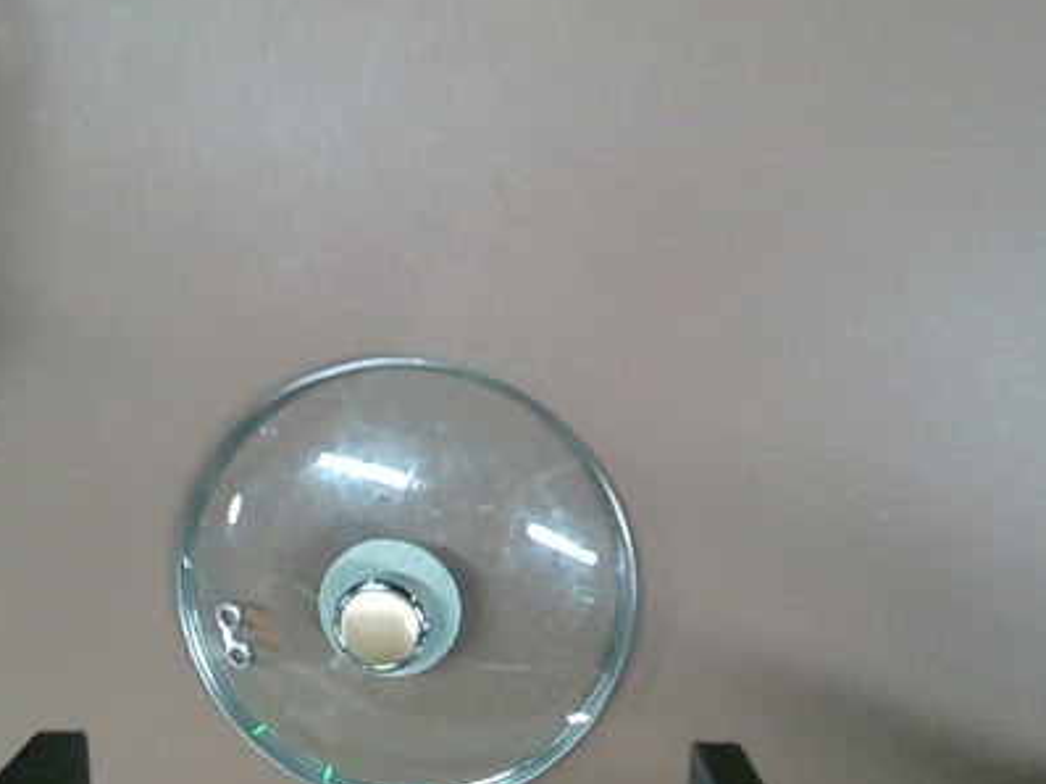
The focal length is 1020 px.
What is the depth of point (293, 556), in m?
0.54
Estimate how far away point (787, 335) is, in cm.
50.1
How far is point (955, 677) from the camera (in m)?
0.51
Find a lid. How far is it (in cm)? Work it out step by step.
Location: (408, 556)
Endpoints: (180, 582), (634, 582)
Size in the image = 634 - 180 = 454 px
Physical size ~ 24.0 cm
Distance from the camera = focal length * physical size / size in the image = 1020 * 24.0 / 454 = 53.9 cm
